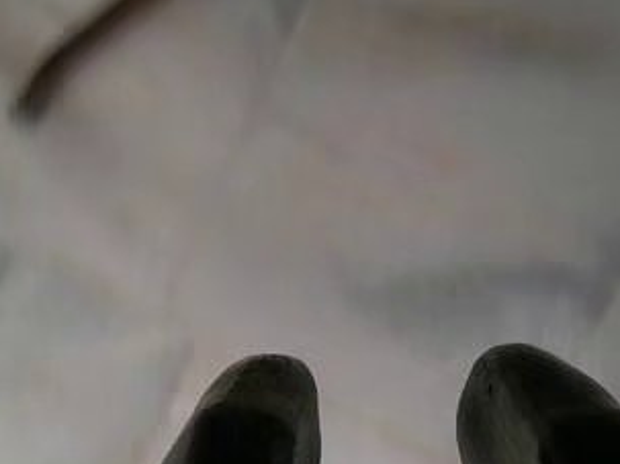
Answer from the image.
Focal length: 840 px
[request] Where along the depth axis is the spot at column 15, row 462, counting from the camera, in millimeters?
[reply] The depth is 719 mm.
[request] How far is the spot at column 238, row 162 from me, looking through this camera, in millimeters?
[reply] Somewhere near 718 mm.
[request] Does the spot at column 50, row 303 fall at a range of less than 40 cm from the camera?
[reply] no
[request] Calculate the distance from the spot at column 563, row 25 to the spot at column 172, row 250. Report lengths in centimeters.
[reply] My estimate is 37.6 cm.
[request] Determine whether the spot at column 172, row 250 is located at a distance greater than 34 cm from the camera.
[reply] yes
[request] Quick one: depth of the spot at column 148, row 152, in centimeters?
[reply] About 74.8 cm.
